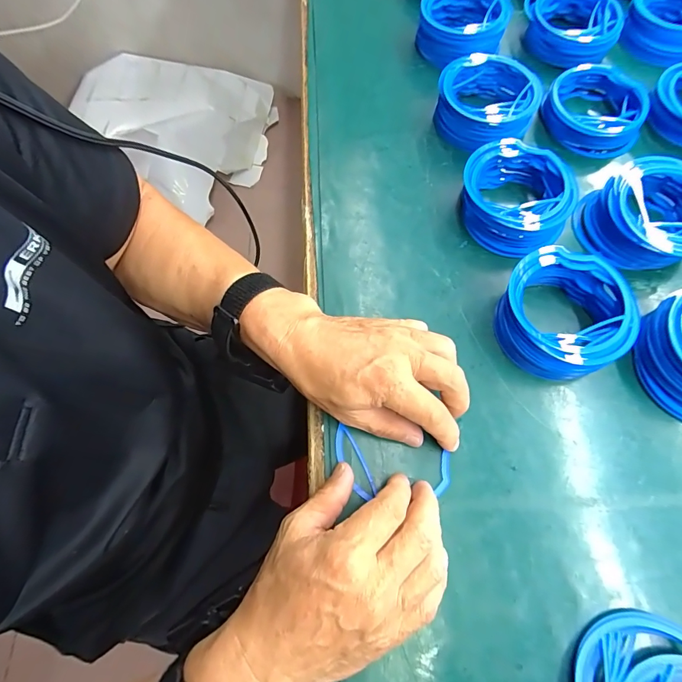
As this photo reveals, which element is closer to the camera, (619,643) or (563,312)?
(619,643)

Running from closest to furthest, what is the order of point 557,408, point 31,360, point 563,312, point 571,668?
1. point 31,360
2. point 571,668
3. point 557,408
4. point 563,312

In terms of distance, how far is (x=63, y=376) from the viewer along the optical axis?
9.13 inches

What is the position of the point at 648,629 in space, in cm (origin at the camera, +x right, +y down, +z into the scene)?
(20.2, 19.0, 25.5)

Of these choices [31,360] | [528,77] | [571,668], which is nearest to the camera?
[31,360]

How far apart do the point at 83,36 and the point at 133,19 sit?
163 mm

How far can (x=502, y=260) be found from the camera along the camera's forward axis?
372 millimetres

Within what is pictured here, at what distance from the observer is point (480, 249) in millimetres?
375

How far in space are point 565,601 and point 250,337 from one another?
28.8cm

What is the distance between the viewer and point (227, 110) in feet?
4.283

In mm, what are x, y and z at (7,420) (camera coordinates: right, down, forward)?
(-171, 41, 200)

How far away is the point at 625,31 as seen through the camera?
47.9 cm

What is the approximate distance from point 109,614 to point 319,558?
0.994 feet

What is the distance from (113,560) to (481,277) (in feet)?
1.446

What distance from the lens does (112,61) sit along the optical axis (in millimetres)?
1287

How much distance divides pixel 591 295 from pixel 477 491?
19.3 centimetres

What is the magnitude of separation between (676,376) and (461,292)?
17.7 cm

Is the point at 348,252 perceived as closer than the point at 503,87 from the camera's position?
Yes

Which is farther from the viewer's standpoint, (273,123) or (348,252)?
(273,123)

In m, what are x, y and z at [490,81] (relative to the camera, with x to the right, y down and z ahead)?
(0.161, -0.280, 0.426)

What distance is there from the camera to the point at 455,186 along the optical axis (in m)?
0.400

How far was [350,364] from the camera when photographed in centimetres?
27.0

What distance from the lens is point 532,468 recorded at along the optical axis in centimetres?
30.0
